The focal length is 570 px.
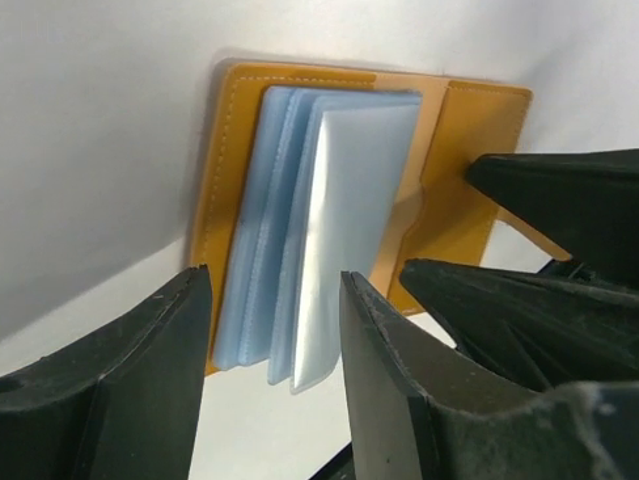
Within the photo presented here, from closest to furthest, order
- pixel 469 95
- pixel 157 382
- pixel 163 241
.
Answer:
pixel 157 382, pixel 163 241, pixel 469 95

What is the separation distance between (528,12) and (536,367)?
145 millimetres

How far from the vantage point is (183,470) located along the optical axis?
0.116 metres

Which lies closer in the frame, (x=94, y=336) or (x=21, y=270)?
(x=94, y=336)

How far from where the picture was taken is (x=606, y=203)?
0.206 metres

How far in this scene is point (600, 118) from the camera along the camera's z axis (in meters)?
0.335

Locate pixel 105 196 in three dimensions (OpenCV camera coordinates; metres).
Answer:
(-0.054, -0.011, 0.141)

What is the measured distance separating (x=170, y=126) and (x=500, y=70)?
0.154 meters

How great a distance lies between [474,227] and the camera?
27.3cm

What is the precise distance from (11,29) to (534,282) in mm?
153

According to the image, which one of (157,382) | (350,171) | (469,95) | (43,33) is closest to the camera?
(157,382)

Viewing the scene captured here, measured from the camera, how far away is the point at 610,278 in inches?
8.70

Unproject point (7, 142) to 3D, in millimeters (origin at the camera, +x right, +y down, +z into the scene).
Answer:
(-68, -21, 119)

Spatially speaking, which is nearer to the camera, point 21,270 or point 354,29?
point 21,270

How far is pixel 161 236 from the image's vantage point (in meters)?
0.159

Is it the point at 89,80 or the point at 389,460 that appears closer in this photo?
the point at 389,460

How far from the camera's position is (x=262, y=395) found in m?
0.231

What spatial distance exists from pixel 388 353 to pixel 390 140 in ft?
0.405

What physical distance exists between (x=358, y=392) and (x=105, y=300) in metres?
0.086

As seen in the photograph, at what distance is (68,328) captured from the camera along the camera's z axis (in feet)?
0.500

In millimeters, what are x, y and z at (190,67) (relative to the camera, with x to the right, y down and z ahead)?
(-33, -44, 141)

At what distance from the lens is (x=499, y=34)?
22.7 centimetres

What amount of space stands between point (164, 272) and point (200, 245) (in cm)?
1.3
